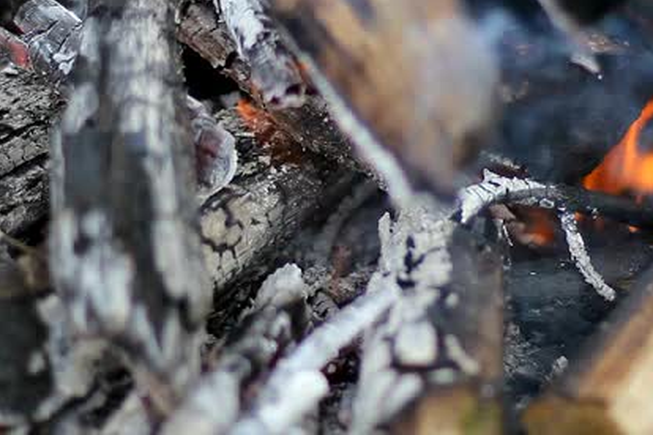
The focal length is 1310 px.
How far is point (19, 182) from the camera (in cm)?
76.5
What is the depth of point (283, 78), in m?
0.667
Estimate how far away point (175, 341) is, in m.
0.589
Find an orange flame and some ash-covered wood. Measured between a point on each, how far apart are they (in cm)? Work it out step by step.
Orange flame: pixel (639, 161), depth: about 78.0 cm
Ash-covered wood: pixel (240, 71), depth: about 78.9 cm
Difference in the image plane: about 24.4 cm
Depth difference = 78.9 - 78.0 = 0.9 cm
Distance = sqrt(difference in the image plane^2 + depth difference^2) = sqrt(24.4^2 + 0.9^2) = 24.4 cm
